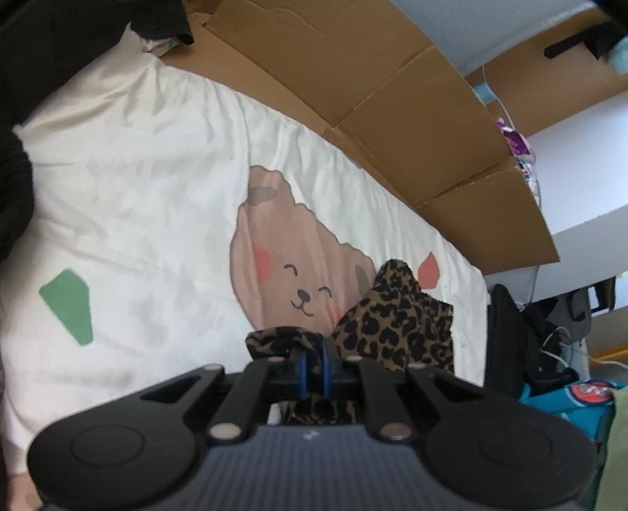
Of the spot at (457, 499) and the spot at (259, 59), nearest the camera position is the spot at (457, 499).
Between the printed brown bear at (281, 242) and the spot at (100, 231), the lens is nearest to the spot at (100, 231).
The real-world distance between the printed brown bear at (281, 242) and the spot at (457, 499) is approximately 0.25 m.
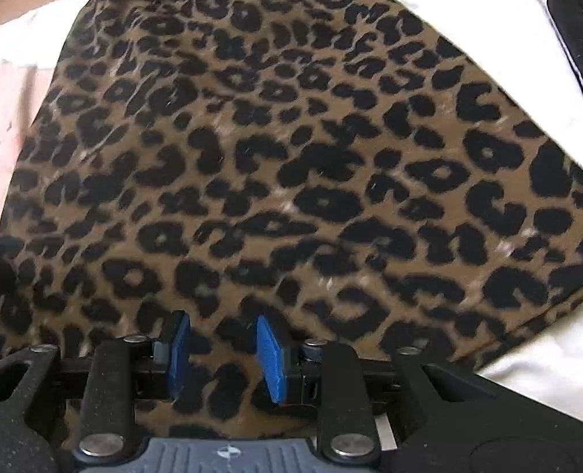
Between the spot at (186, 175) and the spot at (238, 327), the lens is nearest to the spot at (238, 327).
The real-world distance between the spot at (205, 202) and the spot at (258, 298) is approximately 0.06 m.
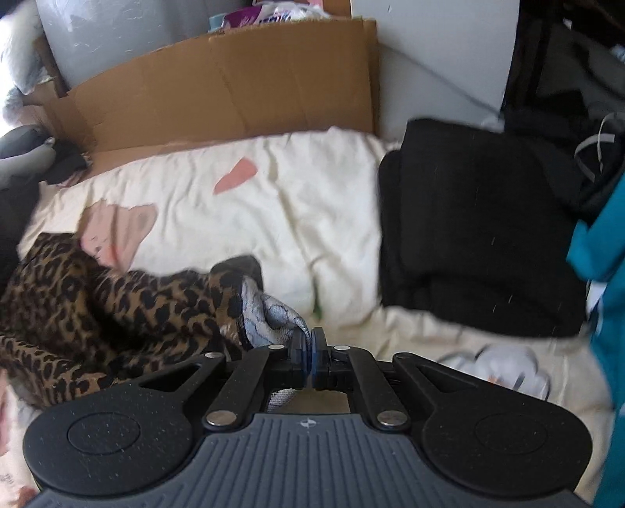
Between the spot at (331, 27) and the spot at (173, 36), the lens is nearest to the spot at (331, 27).
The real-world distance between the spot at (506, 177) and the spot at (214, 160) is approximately 0.43 m.
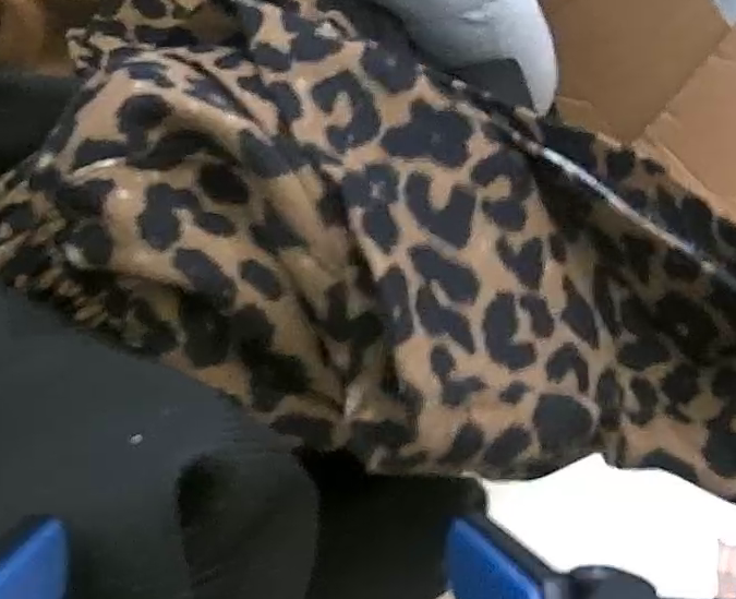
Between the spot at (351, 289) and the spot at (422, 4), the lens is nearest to the spot at (351, 289).
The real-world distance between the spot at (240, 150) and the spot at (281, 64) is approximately 0.03 m.
